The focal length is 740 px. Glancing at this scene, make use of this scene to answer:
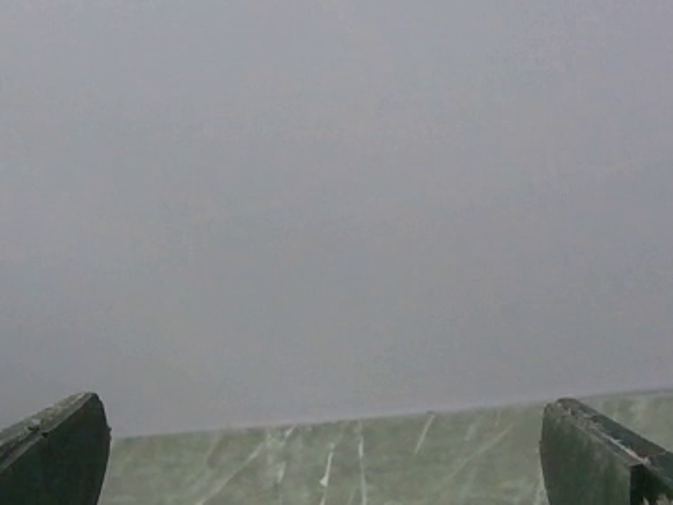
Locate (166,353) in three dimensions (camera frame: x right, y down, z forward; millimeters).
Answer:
(-205, 123, 883)

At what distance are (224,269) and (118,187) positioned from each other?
13.7 centimetres

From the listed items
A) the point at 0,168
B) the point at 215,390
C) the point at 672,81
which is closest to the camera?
the point at 672,81

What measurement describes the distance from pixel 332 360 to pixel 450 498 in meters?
0.206

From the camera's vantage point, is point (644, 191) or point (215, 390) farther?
point (215, 390)

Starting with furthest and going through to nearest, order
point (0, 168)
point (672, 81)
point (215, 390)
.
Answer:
point (215, 390), point (0, 168), point (672, 81)

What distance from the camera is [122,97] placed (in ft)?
2.238

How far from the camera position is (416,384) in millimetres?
862

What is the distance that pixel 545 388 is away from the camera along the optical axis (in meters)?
0.840

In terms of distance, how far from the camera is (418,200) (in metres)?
0.709

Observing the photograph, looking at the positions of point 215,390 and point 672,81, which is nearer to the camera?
point 672,81

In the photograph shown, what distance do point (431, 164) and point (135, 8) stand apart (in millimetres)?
287

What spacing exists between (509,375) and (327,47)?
428 mm

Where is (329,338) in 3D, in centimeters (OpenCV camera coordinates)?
(-0.8, 9.9, 83.4)

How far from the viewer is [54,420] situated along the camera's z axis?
4.93 inches

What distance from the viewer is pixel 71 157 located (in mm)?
728

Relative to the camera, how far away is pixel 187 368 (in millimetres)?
896

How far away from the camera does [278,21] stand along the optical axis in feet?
2.037

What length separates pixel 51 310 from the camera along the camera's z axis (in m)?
0.864

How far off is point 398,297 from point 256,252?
0.517ft

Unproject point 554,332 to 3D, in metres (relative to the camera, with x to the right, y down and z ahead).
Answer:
(0.237, 0.088, 0.788)

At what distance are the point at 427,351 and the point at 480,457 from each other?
0.440 ft
